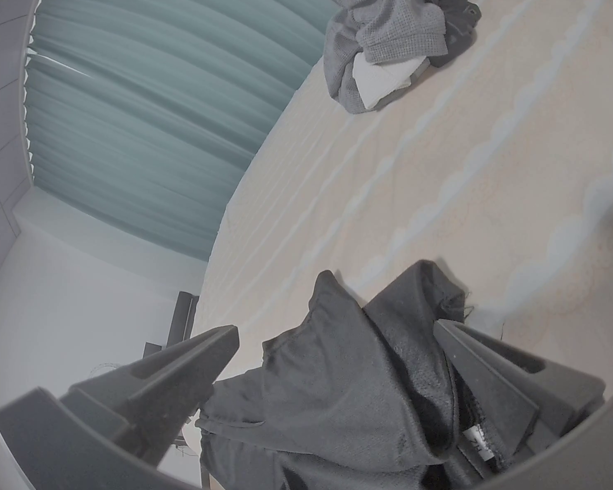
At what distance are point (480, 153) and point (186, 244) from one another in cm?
267.3

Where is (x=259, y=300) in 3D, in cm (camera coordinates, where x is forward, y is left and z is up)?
(35.7, 8.0, -9.4)

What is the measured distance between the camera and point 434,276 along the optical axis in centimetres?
11.5

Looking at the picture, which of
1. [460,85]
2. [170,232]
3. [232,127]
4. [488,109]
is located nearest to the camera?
[488,109]

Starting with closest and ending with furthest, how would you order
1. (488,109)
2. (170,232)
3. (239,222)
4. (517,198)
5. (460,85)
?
(517,198) < (488,109) < (460,85) < (239,222) < (170,232)

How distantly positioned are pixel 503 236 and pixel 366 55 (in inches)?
9.21

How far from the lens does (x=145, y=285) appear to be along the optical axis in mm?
2036

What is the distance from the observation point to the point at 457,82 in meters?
0.132

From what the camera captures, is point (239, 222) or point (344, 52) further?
point (239, 222)

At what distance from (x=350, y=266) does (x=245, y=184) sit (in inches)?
40.15

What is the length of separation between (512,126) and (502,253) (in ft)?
0.284

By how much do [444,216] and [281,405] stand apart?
24.1cm

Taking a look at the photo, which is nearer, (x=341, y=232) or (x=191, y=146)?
(x=341, y=232)

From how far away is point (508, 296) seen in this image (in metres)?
0.079

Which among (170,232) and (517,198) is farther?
(170,232)

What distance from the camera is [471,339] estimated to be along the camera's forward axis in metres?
0.064

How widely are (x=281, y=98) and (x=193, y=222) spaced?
1493 millimetres

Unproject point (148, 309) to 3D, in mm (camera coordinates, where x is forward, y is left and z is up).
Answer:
(1982, 1675, -709)

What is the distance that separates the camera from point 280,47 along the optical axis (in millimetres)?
952

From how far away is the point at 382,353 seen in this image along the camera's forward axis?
0.428 feet

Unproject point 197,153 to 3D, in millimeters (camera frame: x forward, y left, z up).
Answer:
(1487, 862, 682)

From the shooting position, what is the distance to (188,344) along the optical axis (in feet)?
0.238

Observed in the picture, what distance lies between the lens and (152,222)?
1.999 metres
